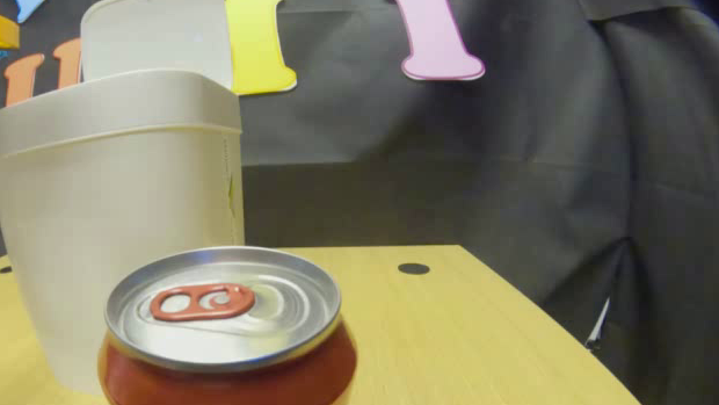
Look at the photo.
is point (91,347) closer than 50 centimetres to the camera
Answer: yes
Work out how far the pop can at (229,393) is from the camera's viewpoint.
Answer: About 5.9 centimetres.
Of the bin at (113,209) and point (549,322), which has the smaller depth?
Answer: Looks like the bin at (113,209).
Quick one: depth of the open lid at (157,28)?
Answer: It's roughly 36.0 centimetres from the lens.
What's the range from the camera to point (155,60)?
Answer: The camera is 37.1 centimetres from point (155,60).
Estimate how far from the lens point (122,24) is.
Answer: 35.1 centimetres.
